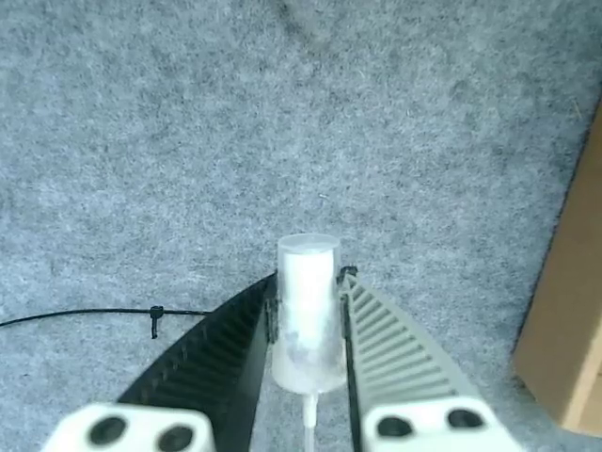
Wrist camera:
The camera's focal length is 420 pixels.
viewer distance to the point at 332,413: 19.5 cm
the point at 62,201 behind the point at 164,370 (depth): 8.1 cm
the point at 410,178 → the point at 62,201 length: 13.9 cm
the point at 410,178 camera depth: 16.2 cm
